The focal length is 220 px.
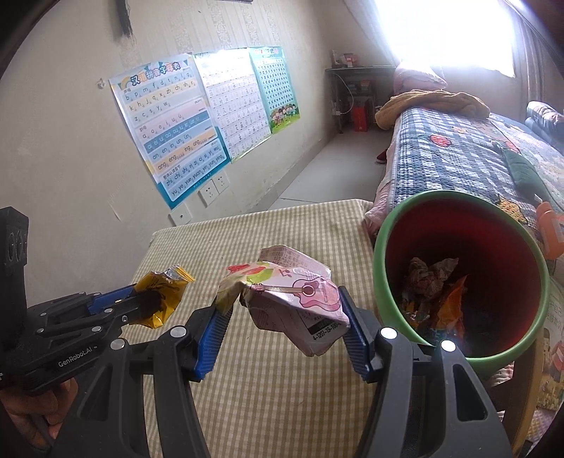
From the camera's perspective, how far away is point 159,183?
2.351ft

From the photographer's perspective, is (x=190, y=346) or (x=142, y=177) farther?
(x=142, y=177)

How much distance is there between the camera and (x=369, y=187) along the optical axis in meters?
1.249

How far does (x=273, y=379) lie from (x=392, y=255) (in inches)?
8.79

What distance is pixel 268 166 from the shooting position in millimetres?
1268

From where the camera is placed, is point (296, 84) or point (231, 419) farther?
point (296, 84)

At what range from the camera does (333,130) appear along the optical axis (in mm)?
2011

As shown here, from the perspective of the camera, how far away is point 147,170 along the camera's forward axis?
0.659m

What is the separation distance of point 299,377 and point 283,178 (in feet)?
4.322

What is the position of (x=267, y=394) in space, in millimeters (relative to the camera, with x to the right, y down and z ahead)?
(-19, 195, 218)

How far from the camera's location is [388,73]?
5.234 feet

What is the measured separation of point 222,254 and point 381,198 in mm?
341

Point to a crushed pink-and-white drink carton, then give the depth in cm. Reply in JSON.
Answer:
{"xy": [296, 299], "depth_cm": 9.1}

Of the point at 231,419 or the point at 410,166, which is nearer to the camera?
the point at 231,419

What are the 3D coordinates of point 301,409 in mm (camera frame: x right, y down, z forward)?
(23, 201, 194)

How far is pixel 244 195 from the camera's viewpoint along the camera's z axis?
114.7cm

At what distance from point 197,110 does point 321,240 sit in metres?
0.797

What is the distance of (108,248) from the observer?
1.889 feet
